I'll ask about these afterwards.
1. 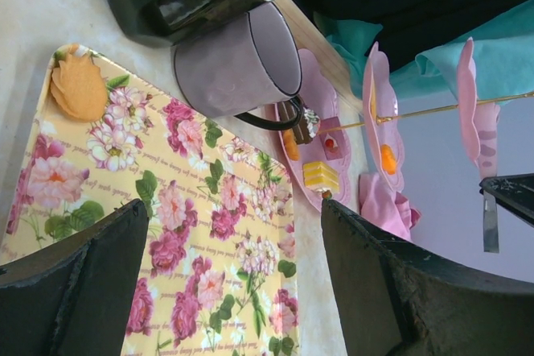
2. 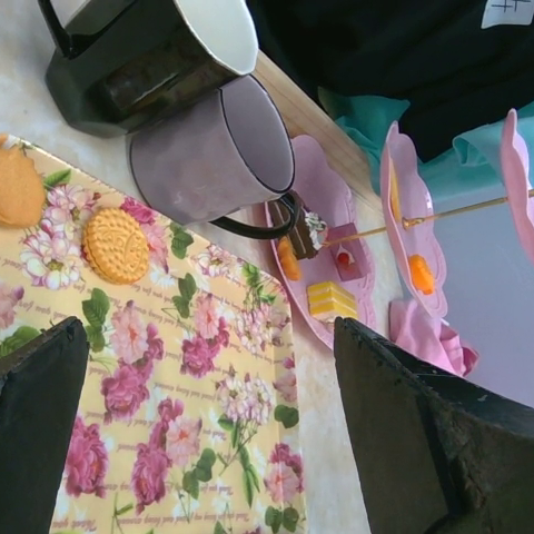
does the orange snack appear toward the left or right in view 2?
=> right
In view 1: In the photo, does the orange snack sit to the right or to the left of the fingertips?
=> right
